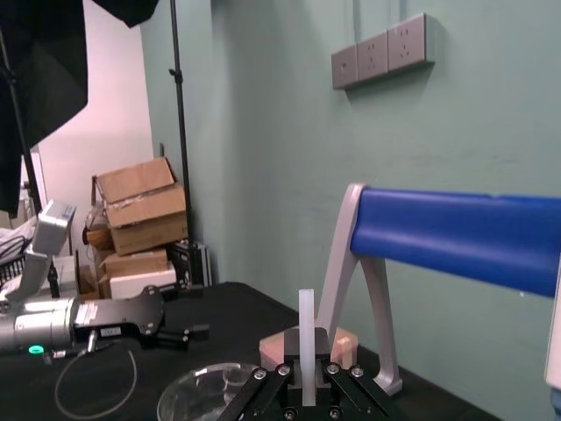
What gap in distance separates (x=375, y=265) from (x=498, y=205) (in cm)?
15.9

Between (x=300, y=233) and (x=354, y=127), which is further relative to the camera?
(x=300, y=233)

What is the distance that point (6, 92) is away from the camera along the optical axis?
1040mm

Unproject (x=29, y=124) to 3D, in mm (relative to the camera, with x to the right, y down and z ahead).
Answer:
(-793, -287, 1065)

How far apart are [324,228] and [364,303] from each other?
240 millimetres

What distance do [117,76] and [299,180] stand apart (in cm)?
189.6

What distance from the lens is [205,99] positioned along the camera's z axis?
1.616m

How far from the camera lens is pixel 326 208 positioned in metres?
1.007

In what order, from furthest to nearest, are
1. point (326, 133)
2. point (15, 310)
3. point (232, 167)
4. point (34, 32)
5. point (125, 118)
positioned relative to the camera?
point (125, 118) → point (232, 167) → point (34, 32) → point (326, 133) → point (15, 310)

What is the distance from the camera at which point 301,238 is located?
1.128m

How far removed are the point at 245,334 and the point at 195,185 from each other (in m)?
1.389

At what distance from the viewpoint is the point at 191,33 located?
1.662 m

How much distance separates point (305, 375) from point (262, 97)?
1177 millimetres

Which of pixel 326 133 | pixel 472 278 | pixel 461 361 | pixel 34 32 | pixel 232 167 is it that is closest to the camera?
pixel 472 278

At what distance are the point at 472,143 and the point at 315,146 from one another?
462mm

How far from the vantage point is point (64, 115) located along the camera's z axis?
1.112 metres

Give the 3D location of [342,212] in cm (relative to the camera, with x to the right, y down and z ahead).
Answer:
(6.3, -0.4, 37.4)

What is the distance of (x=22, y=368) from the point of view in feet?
1.739

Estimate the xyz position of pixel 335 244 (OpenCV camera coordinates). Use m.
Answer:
(0.055, 0.030, 0.374)

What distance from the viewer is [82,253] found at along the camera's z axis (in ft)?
7.774

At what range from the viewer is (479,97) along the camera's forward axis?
619mm

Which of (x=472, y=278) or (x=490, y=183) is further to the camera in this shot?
(x=490, y=183)

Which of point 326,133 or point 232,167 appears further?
point 232,167
